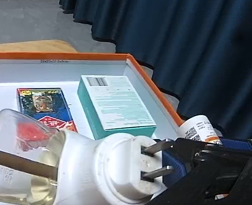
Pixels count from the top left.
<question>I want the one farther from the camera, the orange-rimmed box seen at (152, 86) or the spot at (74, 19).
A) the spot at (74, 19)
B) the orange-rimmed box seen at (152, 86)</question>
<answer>A</answer>
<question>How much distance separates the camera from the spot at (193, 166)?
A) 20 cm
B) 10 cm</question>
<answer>B</answer>
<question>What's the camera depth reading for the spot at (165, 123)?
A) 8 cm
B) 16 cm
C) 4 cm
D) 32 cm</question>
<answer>D</answer>
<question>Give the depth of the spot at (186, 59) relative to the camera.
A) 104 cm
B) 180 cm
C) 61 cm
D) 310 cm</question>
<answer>A</answer>
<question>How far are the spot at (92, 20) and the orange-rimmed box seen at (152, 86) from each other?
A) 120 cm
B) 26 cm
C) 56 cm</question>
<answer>A</answer>
